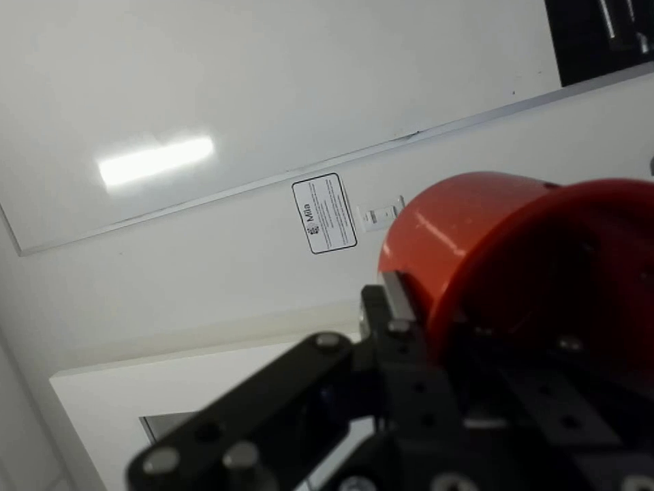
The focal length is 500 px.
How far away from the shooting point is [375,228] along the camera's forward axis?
6.089 feet

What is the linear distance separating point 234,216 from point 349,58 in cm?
74.8

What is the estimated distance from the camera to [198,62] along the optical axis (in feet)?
5.88

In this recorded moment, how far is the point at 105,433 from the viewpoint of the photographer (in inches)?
105.66

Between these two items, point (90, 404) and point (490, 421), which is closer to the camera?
point (490, 421)

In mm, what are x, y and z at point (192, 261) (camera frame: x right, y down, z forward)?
(-577, 69, 2132)

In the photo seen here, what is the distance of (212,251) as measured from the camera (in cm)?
208.4

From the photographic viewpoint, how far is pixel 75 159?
2.10m

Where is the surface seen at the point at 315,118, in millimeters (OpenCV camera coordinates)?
(-42, -443, 1749)

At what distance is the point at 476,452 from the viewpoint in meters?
0.08

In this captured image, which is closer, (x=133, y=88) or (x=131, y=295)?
(x=133, y=88)

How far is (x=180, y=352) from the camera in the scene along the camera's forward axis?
2.34 m

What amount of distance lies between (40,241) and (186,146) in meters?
0.97

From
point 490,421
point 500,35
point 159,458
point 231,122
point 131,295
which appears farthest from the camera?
point 131,295

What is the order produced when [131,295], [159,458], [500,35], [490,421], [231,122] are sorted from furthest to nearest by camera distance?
[131,295]
[231,122]
[500,35]
[490,421]
[159,458]

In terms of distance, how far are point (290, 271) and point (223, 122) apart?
63.5cm

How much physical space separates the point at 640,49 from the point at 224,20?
1.27 metres

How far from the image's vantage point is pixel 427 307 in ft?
0.45

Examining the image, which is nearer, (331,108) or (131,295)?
(331,108)

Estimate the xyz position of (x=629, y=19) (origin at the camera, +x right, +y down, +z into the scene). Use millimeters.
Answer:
(787, -589, 1319)

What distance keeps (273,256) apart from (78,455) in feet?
6.26

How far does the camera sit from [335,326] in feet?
6.79

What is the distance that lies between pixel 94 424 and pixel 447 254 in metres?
3.01
